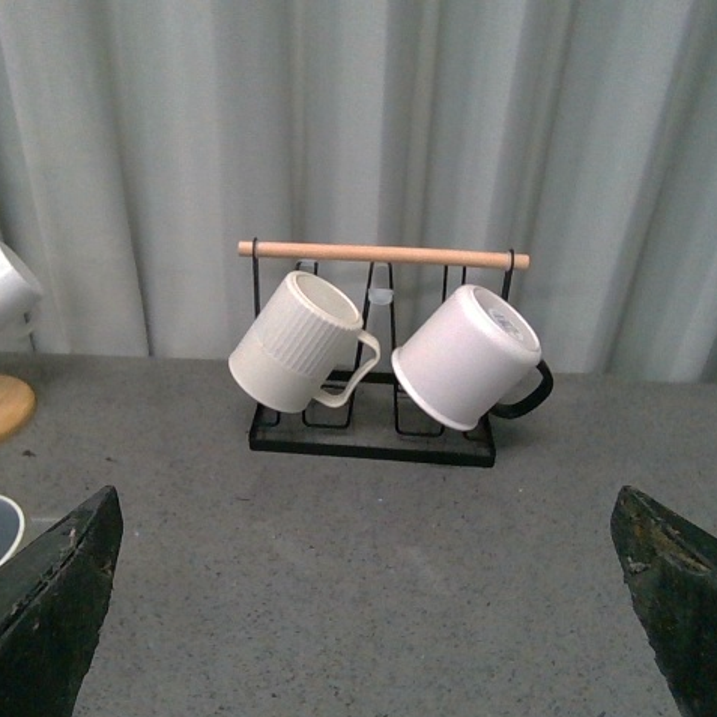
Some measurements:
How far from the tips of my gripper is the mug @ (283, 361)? 38.8 centimetres
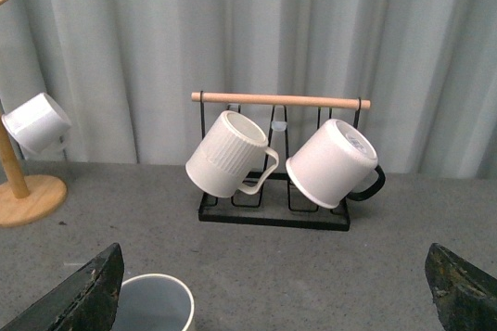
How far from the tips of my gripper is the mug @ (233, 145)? 37.8 centimetres
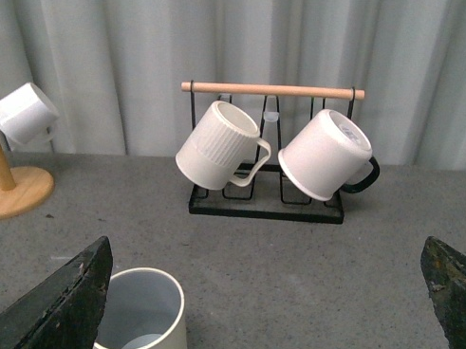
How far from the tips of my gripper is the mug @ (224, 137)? 37.9 centimetres
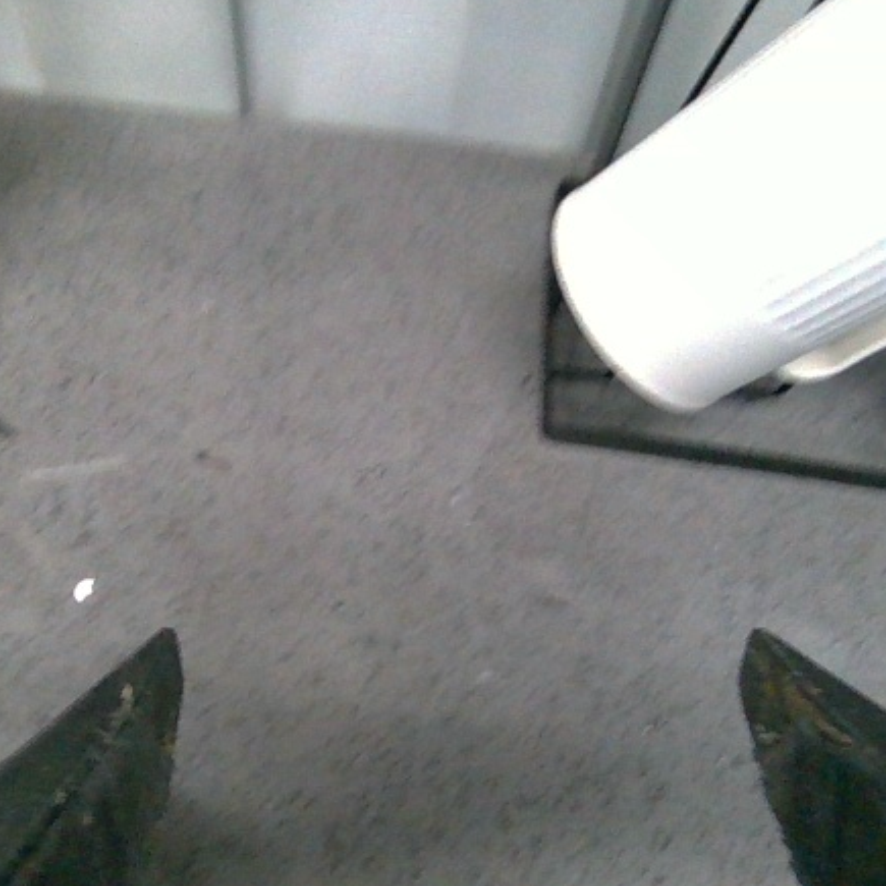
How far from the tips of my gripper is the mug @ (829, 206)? 15.5 centimetres
